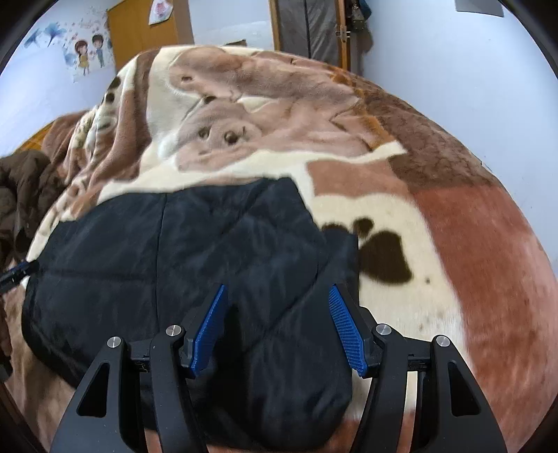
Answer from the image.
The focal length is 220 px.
how much farther the surface at (219,148) is than the surface at (253,171) (centimetres): 9.3
the surface at (168,88) distance from viewpoint (centimetres): 42.5
the surface at (397,182) camera distance (centimetres): 28.2
range to the surface at (428,108) (centimetres): 96.5
